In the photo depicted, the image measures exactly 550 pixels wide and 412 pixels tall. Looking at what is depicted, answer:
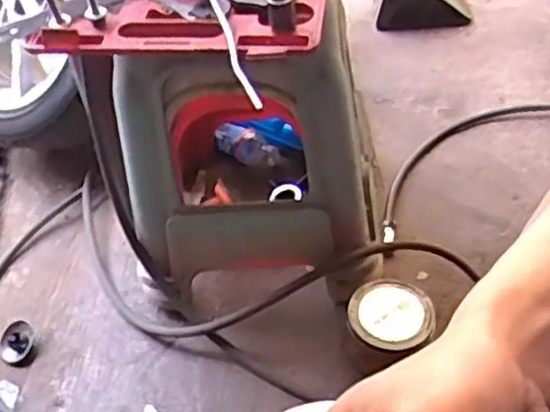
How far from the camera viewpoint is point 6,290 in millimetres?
1399

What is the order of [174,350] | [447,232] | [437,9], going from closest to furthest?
[174,350]
[447,232]
[437,9]

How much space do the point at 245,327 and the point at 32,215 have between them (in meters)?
0.573

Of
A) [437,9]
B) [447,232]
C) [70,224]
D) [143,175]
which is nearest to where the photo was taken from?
[143,175]

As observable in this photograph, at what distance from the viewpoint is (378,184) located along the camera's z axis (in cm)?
134.0

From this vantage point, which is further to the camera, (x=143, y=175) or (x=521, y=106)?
(x=521, y=106)

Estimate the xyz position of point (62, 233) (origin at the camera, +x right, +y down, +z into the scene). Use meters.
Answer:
(-0.429, 0.057, 1.484)

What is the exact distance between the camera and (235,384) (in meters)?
1.112

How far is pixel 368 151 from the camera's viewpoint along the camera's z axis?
1.164 meters

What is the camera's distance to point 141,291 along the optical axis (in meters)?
1.256

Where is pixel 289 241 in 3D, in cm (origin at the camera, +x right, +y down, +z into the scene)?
(2.3, 5.3, 107.7)

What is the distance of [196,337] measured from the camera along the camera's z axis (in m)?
1.159

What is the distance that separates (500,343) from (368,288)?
83.4 centimetres

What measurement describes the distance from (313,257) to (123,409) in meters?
0.371

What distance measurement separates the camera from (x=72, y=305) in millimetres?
1321

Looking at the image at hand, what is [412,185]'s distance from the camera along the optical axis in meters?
1.378

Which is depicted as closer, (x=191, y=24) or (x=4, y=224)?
(x=191, y=24)

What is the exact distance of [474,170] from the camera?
4.632 feet

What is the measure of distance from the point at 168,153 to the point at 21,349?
500 millimetres

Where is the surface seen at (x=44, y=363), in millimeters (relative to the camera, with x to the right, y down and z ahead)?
(-391, 269, 1250)

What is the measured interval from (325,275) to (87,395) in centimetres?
42.4

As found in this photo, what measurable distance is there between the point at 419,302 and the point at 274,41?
515 mm

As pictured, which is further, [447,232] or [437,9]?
[437,9]
